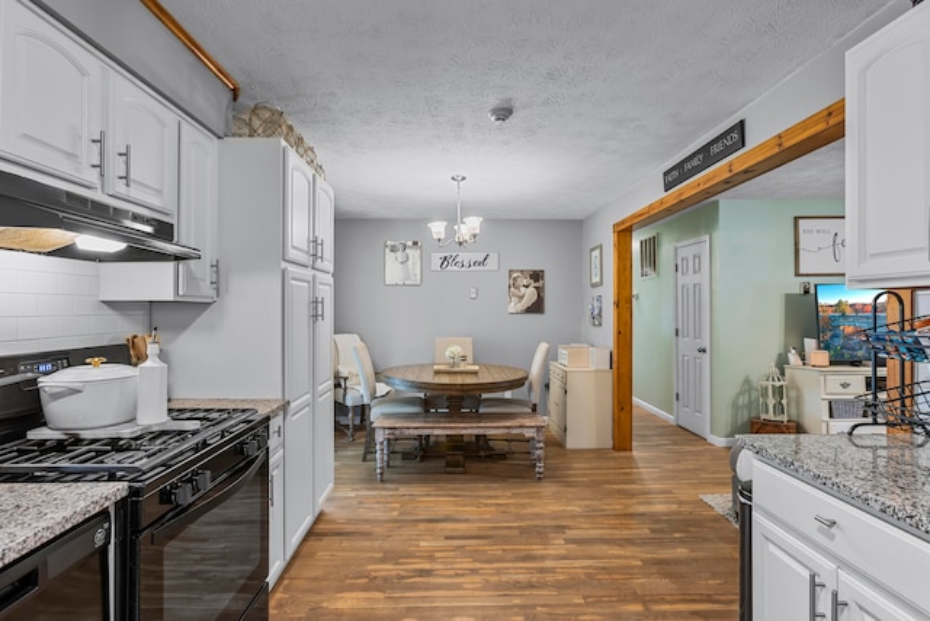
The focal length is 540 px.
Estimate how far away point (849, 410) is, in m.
4.541
